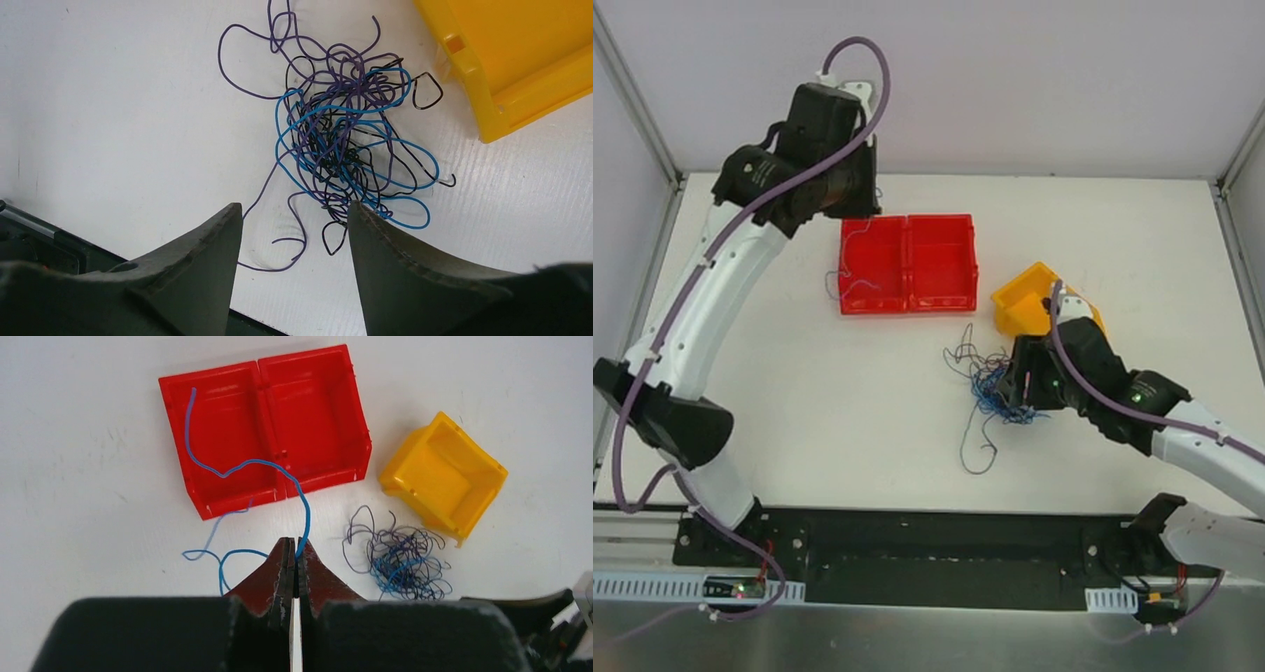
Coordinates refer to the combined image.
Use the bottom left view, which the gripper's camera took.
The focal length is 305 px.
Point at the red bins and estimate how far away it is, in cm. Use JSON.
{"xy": [315, 354], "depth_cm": 38.3}
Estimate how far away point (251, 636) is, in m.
0.045
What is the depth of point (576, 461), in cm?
54.6
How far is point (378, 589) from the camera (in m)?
0.490
